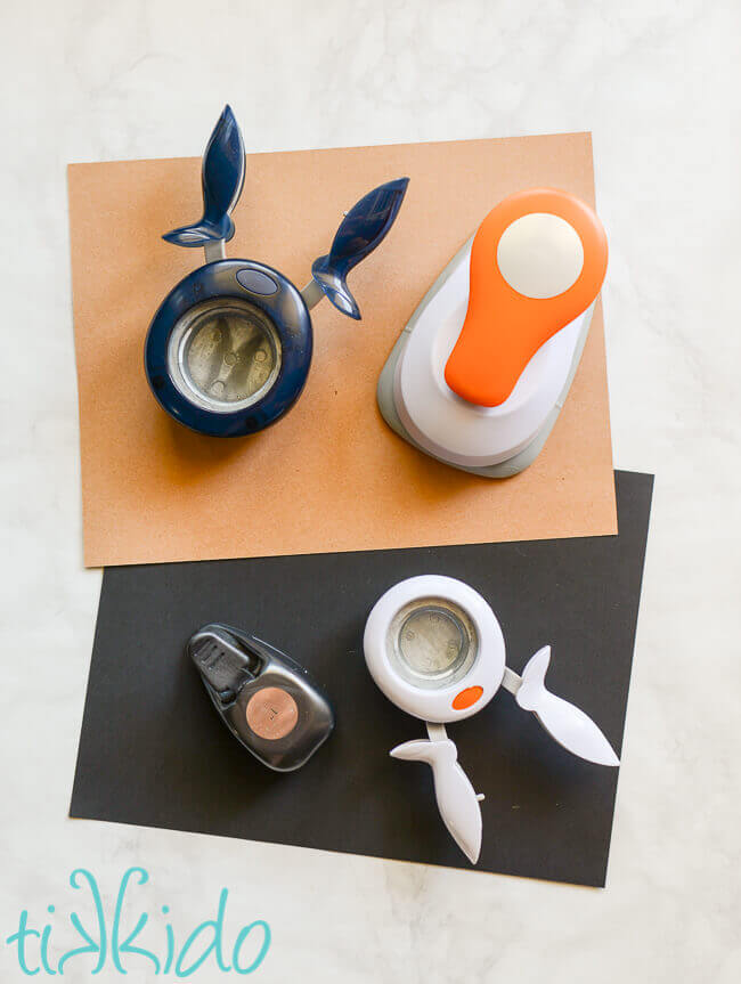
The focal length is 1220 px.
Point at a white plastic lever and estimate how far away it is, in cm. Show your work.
Position in the image: (448, 788)
Edge pixels: (428, 724), (478, 859)
Span in pixels = sqrt((478 - 428)^2 + (859 - 724)^2) = 144 px
Physical span: about 7.2 cm
Depth = focal length * physical span / span in pixels = 1220 * 7.2 / 144 = 61.0 cm
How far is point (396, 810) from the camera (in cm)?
63.4
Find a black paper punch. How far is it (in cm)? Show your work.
Position in the image: (262, 696)
Edge pixels: (200, 628), (314, 753)
Span in pixels = sqrt((314 - 200)^2 + (753 - 628)^2) = 169 px
Physical span: about 8.5 cm
Depth = focal length * physical span / span in pixels = 1220 * 8.5 / 169 = 61.4 cm
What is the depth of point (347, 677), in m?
0.64
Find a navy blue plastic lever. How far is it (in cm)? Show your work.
Position in the image: (217, 186)
Edge pixels: (200, 245), (230, 107)
Span in pixels = sqrt((230 - 200)^2 + (245 - 107)^2) = 141 px
Physical span: about 7.0 cm
Depth = focal length * physical span / span in pixels = 1220 * 7.0 / 141 = 60.6 cm
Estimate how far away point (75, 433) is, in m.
0.64
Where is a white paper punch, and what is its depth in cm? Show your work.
Position in the image: (457, 684)
Edge pixels: (393, 586), (480, 848)
Span in pixels = sqrt((480 - 393)^2 + (848 - 586)^2) = 276 px
Physical span: about 13.9 cm
Depth = focal length * physical span / span in pixels = 1220 * 13.9 / 276 = 61.4 cm
